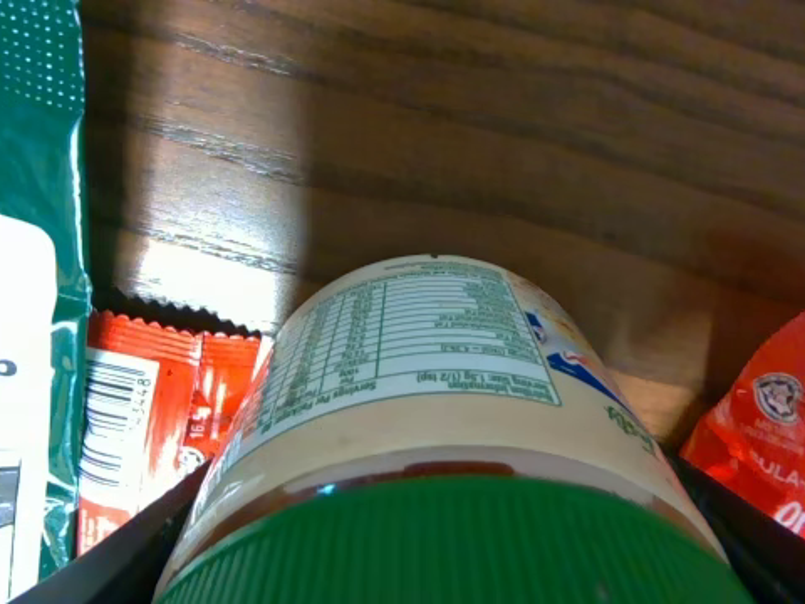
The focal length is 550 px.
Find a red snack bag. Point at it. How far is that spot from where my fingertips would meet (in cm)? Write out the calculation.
Where the fingertips would meet: pixel (425, 499), depth ≈ 9.5 cm
Red snack bag: pixel (141, 353), depth ≈ 10.1 cm
Ahead = object depth − fingertip depth = 10.1 − 9.5 = 0.6 cm
Right of the fingertips ≈ -5.3 cm
Down from the fingertips ≈ -2.5 cm
Distance = √(ahead² + right² + down²) = √(0.6² + (-5.3)² + (-2.5)²) = 5.9 cm
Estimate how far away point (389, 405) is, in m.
0.07
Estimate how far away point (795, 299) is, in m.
0.11
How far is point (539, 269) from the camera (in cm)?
10.4
